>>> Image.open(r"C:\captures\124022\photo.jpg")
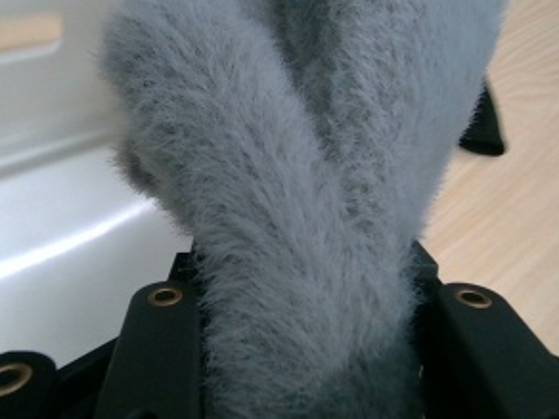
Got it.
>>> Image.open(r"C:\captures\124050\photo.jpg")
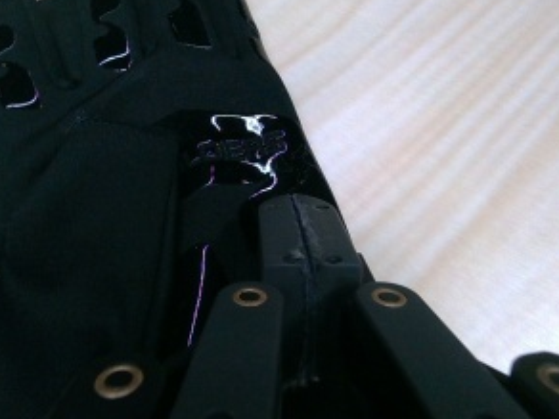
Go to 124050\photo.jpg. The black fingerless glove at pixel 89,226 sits 3.8 inches from the camera.
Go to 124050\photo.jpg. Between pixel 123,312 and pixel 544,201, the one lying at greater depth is pixel 544,201.
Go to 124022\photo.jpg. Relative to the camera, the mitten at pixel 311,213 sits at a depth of 2.9 inches.
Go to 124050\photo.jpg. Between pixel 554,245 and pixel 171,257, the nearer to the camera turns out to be pixel 171,257.
